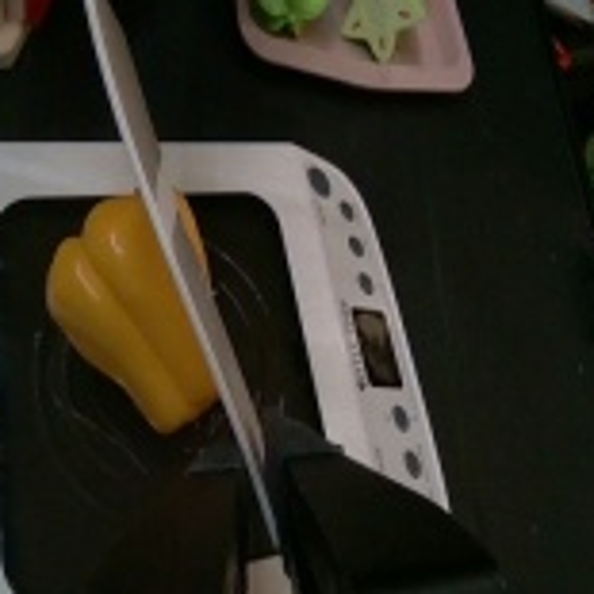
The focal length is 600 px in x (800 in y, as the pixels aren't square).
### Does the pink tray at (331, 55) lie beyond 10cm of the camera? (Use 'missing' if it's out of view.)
yes

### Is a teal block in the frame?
no

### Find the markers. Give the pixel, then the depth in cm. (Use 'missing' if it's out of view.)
missing

